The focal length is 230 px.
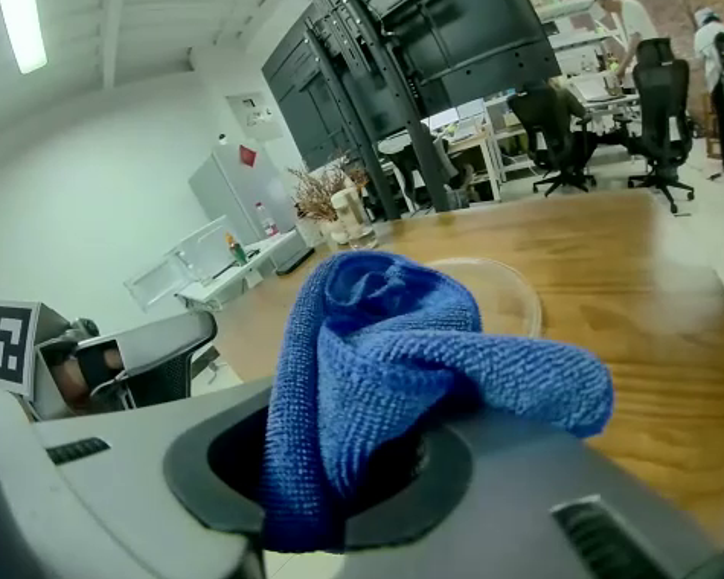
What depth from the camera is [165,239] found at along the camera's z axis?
148.4 centimetres

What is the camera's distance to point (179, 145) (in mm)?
1420

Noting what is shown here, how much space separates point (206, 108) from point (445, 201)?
239.2cm

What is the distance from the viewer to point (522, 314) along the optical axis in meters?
0.240

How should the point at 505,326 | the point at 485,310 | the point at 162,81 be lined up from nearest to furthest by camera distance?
the point at 505,326 → the point at 485,310 → the point at 162,81

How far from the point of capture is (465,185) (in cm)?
219.7

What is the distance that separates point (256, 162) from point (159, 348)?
73.96 inches

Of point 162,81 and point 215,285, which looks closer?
point 215,285

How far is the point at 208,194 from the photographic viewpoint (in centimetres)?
152.7

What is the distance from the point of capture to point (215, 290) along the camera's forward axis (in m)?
0.887

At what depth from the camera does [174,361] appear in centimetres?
14.7

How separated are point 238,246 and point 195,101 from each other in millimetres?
1914

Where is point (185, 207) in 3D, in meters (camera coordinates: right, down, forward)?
(-1.516, -0.686, 1.559)

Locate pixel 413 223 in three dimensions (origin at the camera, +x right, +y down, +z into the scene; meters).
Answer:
(0.147, -0.182, 0.624)

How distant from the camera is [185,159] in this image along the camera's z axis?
1481mm

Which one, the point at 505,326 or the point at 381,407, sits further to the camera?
the point at 505,326

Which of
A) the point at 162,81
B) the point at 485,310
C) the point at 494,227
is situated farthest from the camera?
the point at 162,81

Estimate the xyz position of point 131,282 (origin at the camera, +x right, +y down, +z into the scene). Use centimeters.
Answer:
(-136.8, -0.6, 98.6)

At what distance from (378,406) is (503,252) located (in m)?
0.383

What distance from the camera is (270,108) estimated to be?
1.910m

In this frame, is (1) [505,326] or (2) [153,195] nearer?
(1) [505,326]

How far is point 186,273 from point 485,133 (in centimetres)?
266.0

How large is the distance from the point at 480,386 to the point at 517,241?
390 mm
